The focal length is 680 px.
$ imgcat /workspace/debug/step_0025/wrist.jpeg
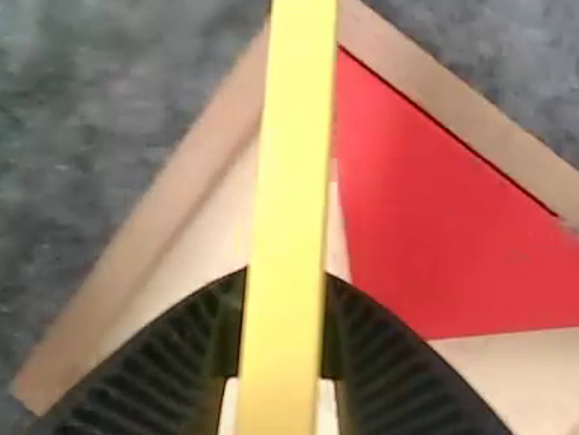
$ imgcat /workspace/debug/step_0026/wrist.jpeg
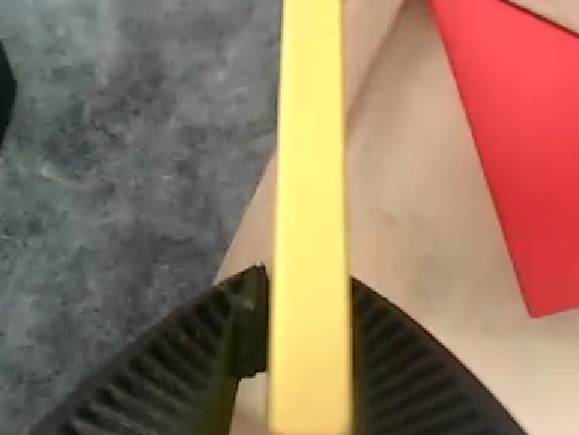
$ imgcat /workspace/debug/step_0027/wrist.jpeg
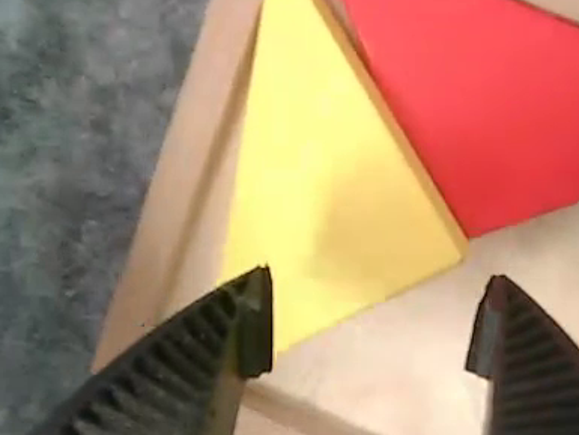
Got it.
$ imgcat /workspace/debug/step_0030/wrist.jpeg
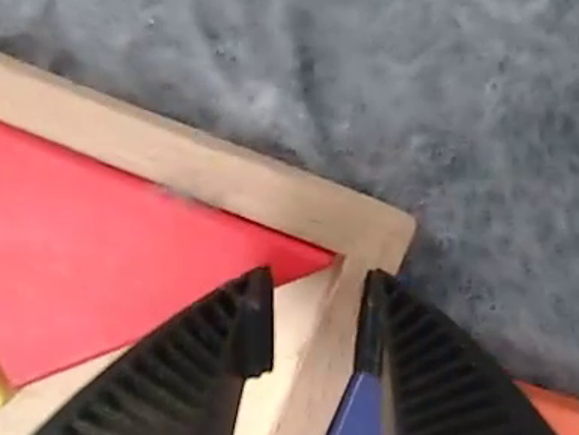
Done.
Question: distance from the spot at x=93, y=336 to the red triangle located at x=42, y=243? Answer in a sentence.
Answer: The estimated distance from the red triangle located at x=42, y=243 to the spot at x=93, y=336 is 21 millimetres.

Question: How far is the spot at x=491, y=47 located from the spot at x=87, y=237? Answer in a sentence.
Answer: Taking depth into account, the spot at x=491, y=47 and the spot at x=87, y=237 are 83 millimetres apart.

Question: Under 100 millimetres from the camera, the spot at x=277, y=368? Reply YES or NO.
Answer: NO

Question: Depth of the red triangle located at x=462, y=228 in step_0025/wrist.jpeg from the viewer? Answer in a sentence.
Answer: The camera sees the red triangle located at x=462, y=228 in step_0025/wrist.jpeg at a depth of 146 millimetres.

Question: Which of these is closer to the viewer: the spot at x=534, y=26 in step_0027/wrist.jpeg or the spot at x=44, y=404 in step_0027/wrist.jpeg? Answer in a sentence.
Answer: Between the spot at x=44, y=404 in step_0027/wrist.jpeg and the spot at x=534, y=26 in step_0027/wrist.jpeg, the nearer to the camera turns out to be the spot at x=534, y=26 in step_0027/wrist.jpeg.

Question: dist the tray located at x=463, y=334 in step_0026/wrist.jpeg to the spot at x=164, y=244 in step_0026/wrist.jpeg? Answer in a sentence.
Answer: The segment joining the tray located at x=463, y=334 in step_0026/wrist.jpeg and the spot at x=164, y=244 in step_0026/wrist.jpeg has a length of 65 millimetres.

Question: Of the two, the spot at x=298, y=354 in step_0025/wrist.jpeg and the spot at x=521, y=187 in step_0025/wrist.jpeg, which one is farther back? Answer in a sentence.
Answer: Of the pair the spot at x=298, y=354 in step_0025/wrist.jpeg and the spot at x=521, y=187 in step_0025/wrist.jpeg, the one farther out is the spot at x=521, y=187 in step_0025/wrist.jpeg.

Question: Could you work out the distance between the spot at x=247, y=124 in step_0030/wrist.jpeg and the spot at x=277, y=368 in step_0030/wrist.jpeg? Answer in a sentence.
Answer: Between the spot at x=247, y=124 in step_0030/wrist.jpeg and the spot at x=277, y=368 in step_0030/wrist.jpeg, the distance is 49 millimetres.

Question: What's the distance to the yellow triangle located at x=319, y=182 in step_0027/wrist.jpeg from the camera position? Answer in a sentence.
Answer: The distance between the lens and the yellow triangle located at x=319, y=182 in step_0027/wrist.jpeg is 135 millimetres.

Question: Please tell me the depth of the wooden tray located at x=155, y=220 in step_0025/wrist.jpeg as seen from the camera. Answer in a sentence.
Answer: Seen from the camera, the wooden tray located at x=155, y=220 in step_0025/wrist.jpeg lies at a depth of 153 millimetres.

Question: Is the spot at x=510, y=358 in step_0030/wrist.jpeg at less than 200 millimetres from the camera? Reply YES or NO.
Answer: YES

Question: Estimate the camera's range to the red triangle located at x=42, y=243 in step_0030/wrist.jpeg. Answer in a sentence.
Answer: As far as I can tell, the red triangle located at x=42, y=243 in step_0030/wrist.jpeg is 131 millimetres from the camera.

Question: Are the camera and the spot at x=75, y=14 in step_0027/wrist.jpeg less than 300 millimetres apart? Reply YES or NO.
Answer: YES

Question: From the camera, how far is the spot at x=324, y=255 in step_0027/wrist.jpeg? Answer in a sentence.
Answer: Measured from the camera, the spot at x=324, y=255 in step_0027/wrist.jpeg is 139 millimetres away.

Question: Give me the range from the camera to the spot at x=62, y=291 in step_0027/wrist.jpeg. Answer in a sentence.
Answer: The spot at x=62, y=291 in step_0027/wrist.jpeg sits 163 millimetres from the camera.

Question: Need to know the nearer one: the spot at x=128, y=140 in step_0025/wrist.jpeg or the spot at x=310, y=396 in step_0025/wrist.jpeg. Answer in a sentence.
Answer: Of the spot at x=128, y=140 in step_0025/wrist.jpeg and the spot at x=310, y=396 in step_0025/wrist.jpeg, nearest the camera position is the spot at x=310, y=396 in step_0025/wrist.jpeg.

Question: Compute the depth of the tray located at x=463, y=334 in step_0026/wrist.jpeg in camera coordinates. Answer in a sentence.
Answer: Relative to the camera, the tray located at x=463, y=334 in step_0026/wrist.jpeg sits at a depth of 137 millimetres.

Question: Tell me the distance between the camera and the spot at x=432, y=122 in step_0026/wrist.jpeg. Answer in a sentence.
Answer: The distance from the camera to the spot at x=432, y=122 in step_0026/wrist.jpeg comes out to 131 millimetres.

